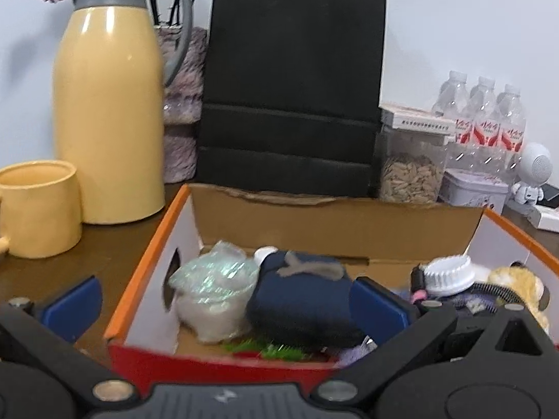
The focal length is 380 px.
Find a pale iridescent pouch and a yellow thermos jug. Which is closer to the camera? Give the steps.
Pale iridescent pouch: at (215, 291), depth ≈ 23.4 cm
Yellow thermos jug: at (113, 106), depth ≈ 39.2 cm
Compare the depths: 23.4 < 39.2
Closer: pale iridescent pouch
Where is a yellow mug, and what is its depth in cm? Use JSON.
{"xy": [36, 209], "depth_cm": 32.5}
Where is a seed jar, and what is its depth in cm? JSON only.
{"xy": [413, 173], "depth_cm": 51.0}
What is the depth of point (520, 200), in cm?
55.9
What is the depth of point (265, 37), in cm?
50.3
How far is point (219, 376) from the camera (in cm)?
14.7
